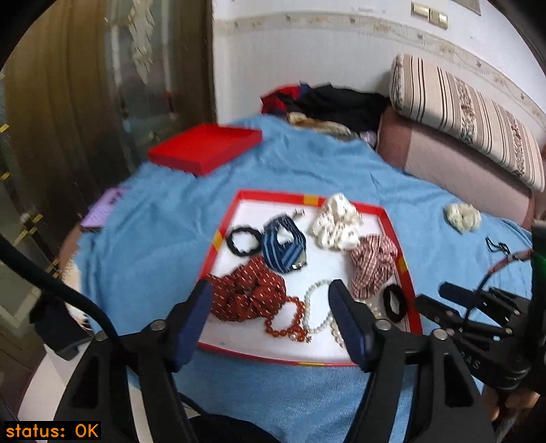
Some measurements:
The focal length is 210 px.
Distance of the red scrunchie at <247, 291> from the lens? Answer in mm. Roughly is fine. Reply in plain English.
Approximately 209 millimetres.

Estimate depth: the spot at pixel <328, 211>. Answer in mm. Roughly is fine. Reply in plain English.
Its depth is about 310 millimetres.

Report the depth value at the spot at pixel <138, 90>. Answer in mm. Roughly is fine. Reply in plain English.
The camera is 575 millimetres from the spot at pixel <138, 90>.

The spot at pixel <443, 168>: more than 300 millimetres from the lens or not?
Yes

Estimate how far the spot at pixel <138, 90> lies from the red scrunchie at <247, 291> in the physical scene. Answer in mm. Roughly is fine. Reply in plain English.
Around 882 millimetres, point to point.

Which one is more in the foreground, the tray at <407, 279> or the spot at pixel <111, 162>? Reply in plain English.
The closer one is the tray at <407, 279>.

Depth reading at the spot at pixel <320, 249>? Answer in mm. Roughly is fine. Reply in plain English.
The depth is 291 millimetres.

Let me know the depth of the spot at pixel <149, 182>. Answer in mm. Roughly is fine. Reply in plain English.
Maybe 395 millimetres.

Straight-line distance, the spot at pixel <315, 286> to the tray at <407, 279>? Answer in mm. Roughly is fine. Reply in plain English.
Somewhere around 131 millimetres.

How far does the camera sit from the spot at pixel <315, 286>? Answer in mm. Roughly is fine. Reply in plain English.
Looks like 246 millimetres.

